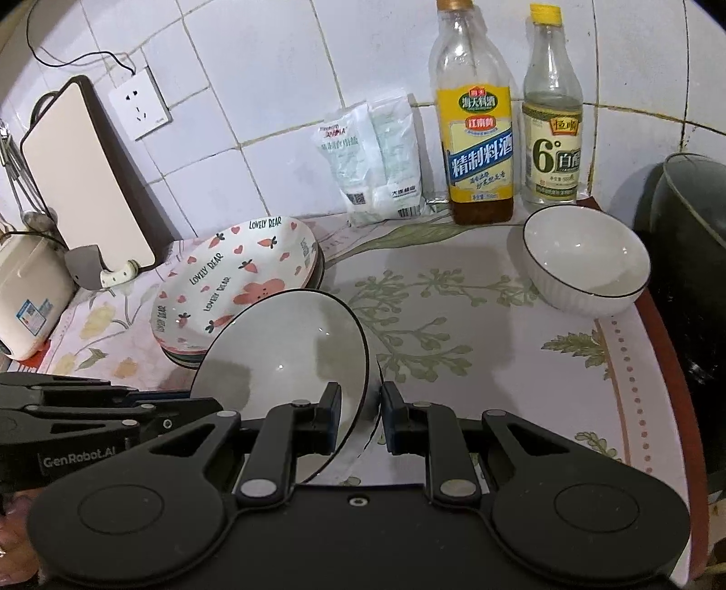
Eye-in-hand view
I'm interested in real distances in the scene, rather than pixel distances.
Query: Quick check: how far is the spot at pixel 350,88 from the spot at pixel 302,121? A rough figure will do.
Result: 7 centimetres
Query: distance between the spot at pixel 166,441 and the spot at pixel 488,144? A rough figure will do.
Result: 35 centimetres
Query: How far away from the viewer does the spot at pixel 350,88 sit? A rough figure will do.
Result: 32 centimetres
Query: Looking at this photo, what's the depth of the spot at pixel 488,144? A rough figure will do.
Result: 29 centimetres
